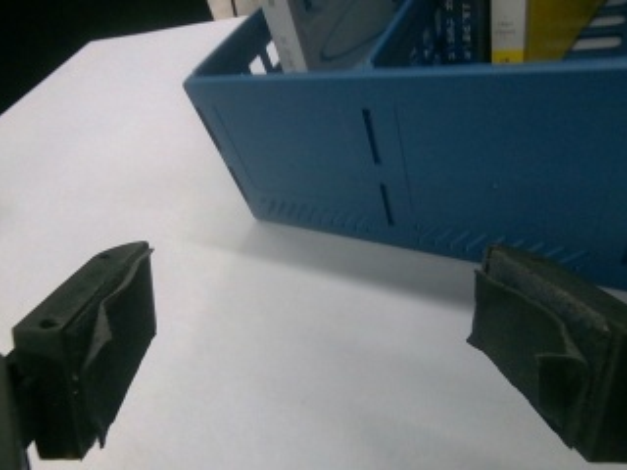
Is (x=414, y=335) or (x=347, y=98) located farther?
(x=414, y=335)

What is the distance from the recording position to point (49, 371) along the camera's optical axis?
0.061 metres

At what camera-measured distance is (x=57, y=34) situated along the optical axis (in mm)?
1239

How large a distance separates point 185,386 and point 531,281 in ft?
0.507

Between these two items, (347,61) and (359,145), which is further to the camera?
(347,61)

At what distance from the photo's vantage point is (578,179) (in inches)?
5.36

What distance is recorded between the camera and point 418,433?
0.151m

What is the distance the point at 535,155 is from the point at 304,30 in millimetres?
133

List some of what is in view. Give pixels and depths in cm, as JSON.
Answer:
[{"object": "rack", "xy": [465, 167], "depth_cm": 15.1}]

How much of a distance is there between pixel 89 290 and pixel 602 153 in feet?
0.447

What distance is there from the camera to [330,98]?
0.152m

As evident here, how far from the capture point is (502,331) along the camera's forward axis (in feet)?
0.291

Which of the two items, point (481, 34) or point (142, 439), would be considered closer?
point (142, 439)

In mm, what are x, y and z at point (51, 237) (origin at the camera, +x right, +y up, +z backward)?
(-191, -2, -295)

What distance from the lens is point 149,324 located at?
0.090m

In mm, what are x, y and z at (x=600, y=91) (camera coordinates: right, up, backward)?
(72, 36, -114)

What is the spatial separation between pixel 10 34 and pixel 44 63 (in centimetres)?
10.9

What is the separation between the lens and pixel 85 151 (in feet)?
1.211
